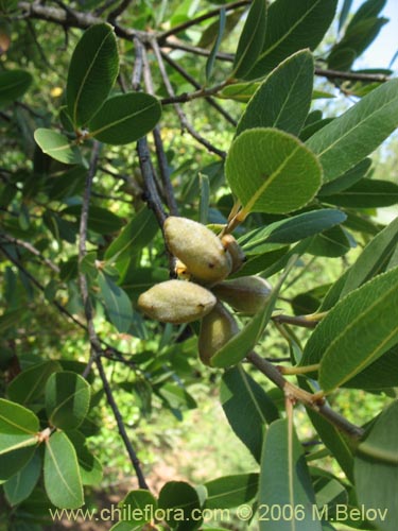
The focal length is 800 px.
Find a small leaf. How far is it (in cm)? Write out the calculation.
Pixel: (91, 72)
Edge pixels: (78, 126), (104, 23)
Size in pixels = sqrt((104 - 78)^2 + (126 - 23)^2) = 106 px
Real size: about 4.6 cm
Distance = focal length * real size / size in pixels = 800 * 4.6 / 106 = 34.7 cm
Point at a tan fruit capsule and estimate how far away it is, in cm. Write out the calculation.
Pixel: (176, 302)
Edge pixels: (138, 303), (215, 301)
Size in pixels = sqrt((215 - 138)^2 + (303 - 301)^2) = 77 px
Real size: about 2.7 cm
Distance = focal length * real size / size in pixels = 800 * 2.7 / 77 = 28.1 cm
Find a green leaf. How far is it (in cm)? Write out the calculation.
Pixel: (291, 229)
Edge pixels: (240, 244), (344, 213)
Size in pixels = sqrt((344 - 240)^2 + (244 - 213)^2) = 109 px
Real size: about 4.0 cm
Distance = focal length * real size / size in pixels = 800 * 4.0 / 109 = 29.4 cm
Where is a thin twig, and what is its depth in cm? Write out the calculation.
Pixel: (121, 426)
Edge pixels: (97, 358), (148, 490)
Size in pixels = sqrt((148 - 97)^2 + (490 - 358)^2) = 142 px
Real size: about 6.5 cm
Distance = focal length * real size / size in pixels = 800 * 6.5 / 142 = 36.6 cm
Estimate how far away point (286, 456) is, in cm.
27.9
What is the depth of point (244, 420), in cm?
31.4
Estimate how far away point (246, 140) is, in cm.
25.8
